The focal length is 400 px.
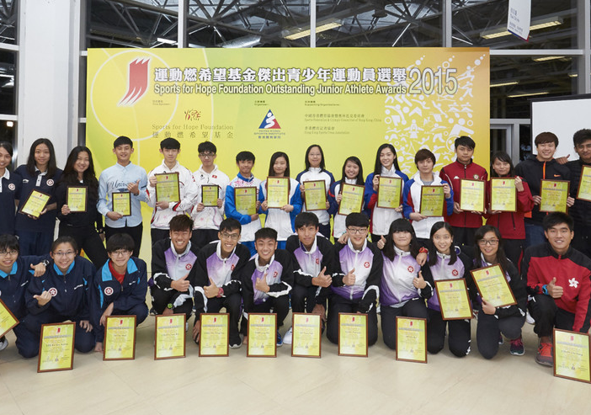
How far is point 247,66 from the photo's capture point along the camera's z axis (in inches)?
204

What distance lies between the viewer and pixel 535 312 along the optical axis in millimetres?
2843

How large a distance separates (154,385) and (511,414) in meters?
1.95

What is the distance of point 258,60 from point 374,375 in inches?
161

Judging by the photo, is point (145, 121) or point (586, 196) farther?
point (145, 121)

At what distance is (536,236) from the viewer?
3.98 meters

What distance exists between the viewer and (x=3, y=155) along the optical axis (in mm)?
3379

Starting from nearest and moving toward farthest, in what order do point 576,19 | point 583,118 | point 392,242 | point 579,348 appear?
point 579,348 < point 392,242 < point 583,118 < point 576,19

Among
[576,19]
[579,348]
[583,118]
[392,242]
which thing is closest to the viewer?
[579,348]

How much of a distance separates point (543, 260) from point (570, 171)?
1.17 metres

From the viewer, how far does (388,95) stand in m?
5.09

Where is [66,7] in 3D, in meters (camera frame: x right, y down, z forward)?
(-3.29, -2.87, 5.71)

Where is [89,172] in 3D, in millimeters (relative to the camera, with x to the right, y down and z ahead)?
(-1826, -307, 3546)

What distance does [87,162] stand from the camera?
3524 mm

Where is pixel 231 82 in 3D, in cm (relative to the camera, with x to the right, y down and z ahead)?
(-84, -163, 519)

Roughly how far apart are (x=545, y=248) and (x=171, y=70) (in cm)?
464

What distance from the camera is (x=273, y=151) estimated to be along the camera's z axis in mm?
5154

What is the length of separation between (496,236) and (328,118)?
2.88 meters

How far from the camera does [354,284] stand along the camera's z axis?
9.82 feet

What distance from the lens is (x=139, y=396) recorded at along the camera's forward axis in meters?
2.23

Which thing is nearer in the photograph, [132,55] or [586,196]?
[586,196]

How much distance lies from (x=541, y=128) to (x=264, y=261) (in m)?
4.05

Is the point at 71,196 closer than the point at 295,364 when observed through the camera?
No
